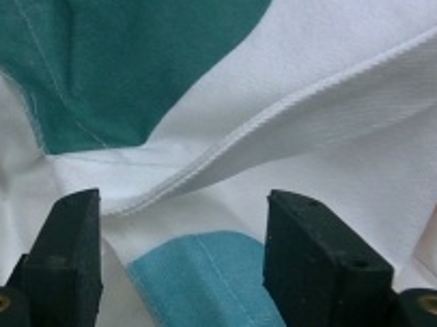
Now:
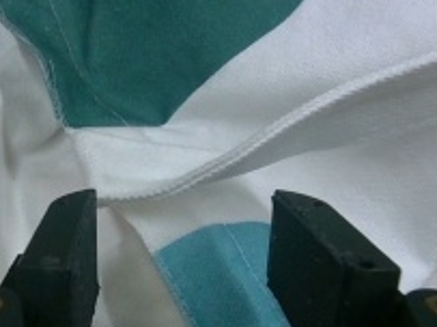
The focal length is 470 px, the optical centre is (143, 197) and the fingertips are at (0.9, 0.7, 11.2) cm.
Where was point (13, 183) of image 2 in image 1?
[5, 203]
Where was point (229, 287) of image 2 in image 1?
[199, 293]
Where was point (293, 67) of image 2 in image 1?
[255, 84]
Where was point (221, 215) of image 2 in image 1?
[192, 226]
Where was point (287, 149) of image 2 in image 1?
[246, 160]
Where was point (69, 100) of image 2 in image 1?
[51, 128]
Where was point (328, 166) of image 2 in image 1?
[294, 175]
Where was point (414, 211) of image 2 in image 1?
[380, 213]
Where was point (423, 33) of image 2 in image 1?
[371, 45]
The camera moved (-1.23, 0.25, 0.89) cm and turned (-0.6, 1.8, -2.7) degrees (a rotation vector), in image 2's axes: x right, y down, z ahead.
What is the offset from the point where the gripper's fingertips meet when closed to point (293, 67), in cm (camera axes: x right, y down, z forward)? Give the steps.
In image 1: (255, 84)
Lens distortion: small
Corrected for the turn = (255, 84) rotated by (0.6, -1.8, 2.7) degrees = (245, 85)
Shift in x = 245 - 293 = -48 px
Pixels from centre = 245 - 143 = 102 px
Depth = (focal length · move right - pixels from centre · move ahead) / shift = (470 · (-1.23) - 102 · 0.89) / (-48) = (-578.1 - 90.78) / (-48) = -668.88 / (-48) = 13.9 cm
Right of the camera = (x - centre x) · depth / focal length = (293 - 143) · 13.9 / 470 = 4.4 cm
Down from the camera = (y - centre y) · depth / focal length = (67 - 197) · 13.9 / 470 = -3.8 cm
Offset = (right, down, depth) - fingertips = (4.4, -3.8, 13.9) - (0.9, 0.7, 11.2) = (3.5, -4.5, 2.7) cm
Is that point where the fingertips would close? no
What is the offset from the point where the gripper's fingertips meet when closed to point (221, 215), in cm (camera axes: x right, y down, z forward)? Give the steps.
In image 1: (192, 226)
Lens distortion: small
Corrected for the turn = (192, 226) rotated by (0.6, -1.8, 2.7) degrees = (176, 223)
Shift in x = 176 - 221 = -45 px
Pixels from centre = 176 - 143 = 33 px
Depth = (focal length · move right - pixels from centre · move ahead) / shift = (470 · (-1.23) - 33 · 0.89) / (-45) = (-578.1 - 29.37) / (-45) = -607.47 / (-45) = 13.5 cm
Right of the camera = (x - centre x) · depth / focal length = (221 - 143) · 13.5 / 470 = 2.2 cm
Down from the camera = (y - centre y) · depth / focal length = (215 - 197) · 13.5 / 470 = 0.5 cm
Offset = (right, down, depth) - fingertips = (2.2, 0.5, 13.5) - (0.9, 0.7, 11.2) = (1.3, -0.2, 2.3) cm
Is that point where the fingertips would close? no
